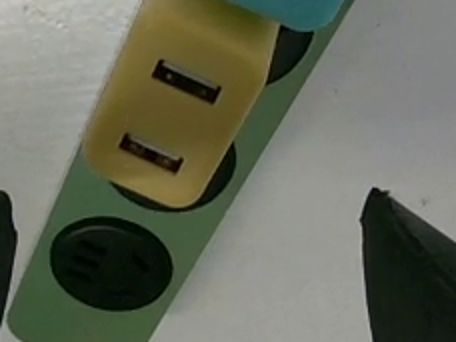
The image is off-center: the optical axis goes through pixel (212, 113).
**Question:** Output the position of the green power strip relative to the camera: x, y, z in mm, axes x right, y down, z forward.
**Answer:** (-42, 70, 254)

**Question:** Report the vector from the camera to the yellow plug as three numbers in mm, with axes x right, y down, z forward.
**Answer:** (-6, -2, 147)

